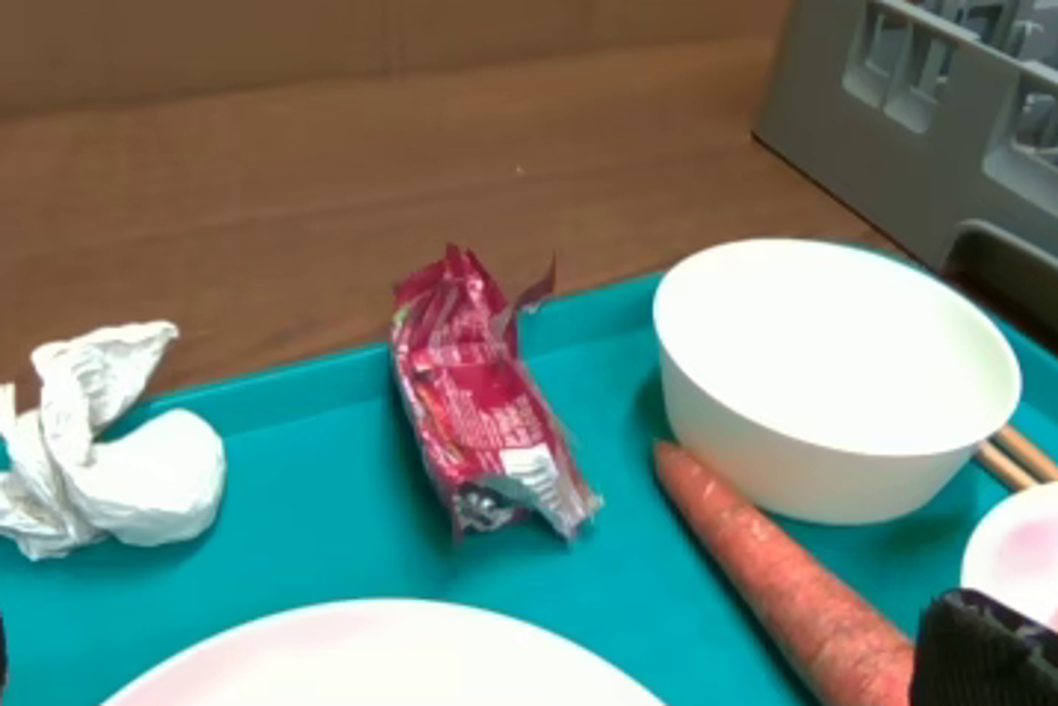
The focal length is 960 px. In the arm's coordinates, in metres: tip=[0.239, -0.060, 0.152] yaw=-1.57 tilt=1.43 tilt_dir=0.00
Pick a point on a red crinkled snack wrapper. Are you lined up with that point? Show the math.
Red crinkled snack wrapper: pixel (500, 465)
Spot straight below the gripper: below the picture
Offset right in the picture ≈ 0.018 m
Offset up in the picture ≈ 0.173 m
Picture right, in the arm's axes = (cos(yaw), sin(yaw)) = (cos(-1.57), sin(-1.57)) = (0.001, -1.000)
Picture up, in the arm's axes = (-sin(yaw), cos(yaw)) = (1.000, 0.001)
Move = offset right × picture right + offset up × picture up = 0.018 × (0.001, -1.000) + 0.173 × (1.000, 0.001) = (0.173, -0.018) m
Goal = tip + move = (0.239, -0.060) + (0.173, -0.018) = (0.412, -0.078) m
Distance to move = √(0.173² + (-0.018)²) = 0.174 m
Lined up (within 0.02 m)? 0.174 ≥ 0.02, so no
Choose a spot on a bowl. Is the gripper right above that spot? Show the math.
Bowl: pixel (843, 376)
Spot straight below the gripper: below the picture
Offset right in the picture ≈ 0.146 m
Offset up in the picture ≈ 0.216 m
Picture right, in the arm's axes = (cos(yaw), sin(yaw)) = (cos(-1.57), sin(-1.57)) = (0.001, -1.000)
Picture up, in the arm's axes = (-sin(yaw), cos(yaw)) = (1.000, 0.001)
Move = offset right × picture right + offset up × picture up = 0.146 × (0.001, -1.000) + 0.216 × (1.000, 0.001) = (0.216, -0.146) m
Goal = tip + move = (0.239, -0.060) + (0.216, -0.146) = (0.455, -0.206) m
Distance to move = √(0.216² + (-0.146)²) = 0.261 m
Lined up (within 0.02 m)? 0.261 ≥ 0.02, so no
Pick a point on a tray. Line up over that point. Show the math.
Tray: pixel (329, 533)
Spot straight below the gripper: below the picture
Offset right in the picture ≈ -0.038 m
Offset up in the picture ≈ 0.153 m
Picture right, in the arm's axes = (cos(yaw), sin(yaw)) = (cos(-1.57), sin(-1.57)) = (0.001, -1.000)
Picture up, in the arm's axes = (-sin(yaw), cos(yaw)) = (1.000, 0.001)
Move = offset right × picture right + offset up × picture up = -0.038 × (0.001, -1.000) + 0.153 × (1.000, 0.001) = (0.153, 0.038) m
Goal = tip + move = (0.239, -0.060) + (0.153, 0.038) = (0.392, -0.022) m
Distance to move = √(0.153² + 0.038²) = 0.158 m
Lined up to begin with (within 0.02 m)? 0.158 ≥ 0.02, so no
